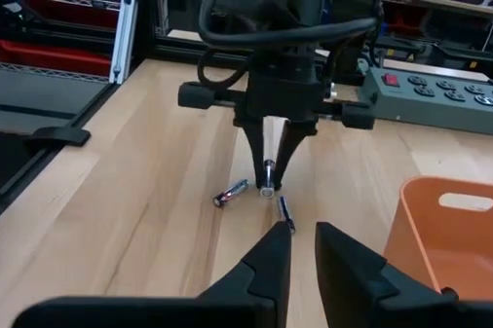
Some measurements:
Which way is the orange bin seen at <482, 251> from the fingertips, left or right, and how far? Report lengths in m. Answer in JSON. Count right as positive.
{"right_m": 0.174}
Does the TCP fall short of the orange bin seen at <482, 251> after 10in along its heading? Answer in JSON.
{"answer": false}
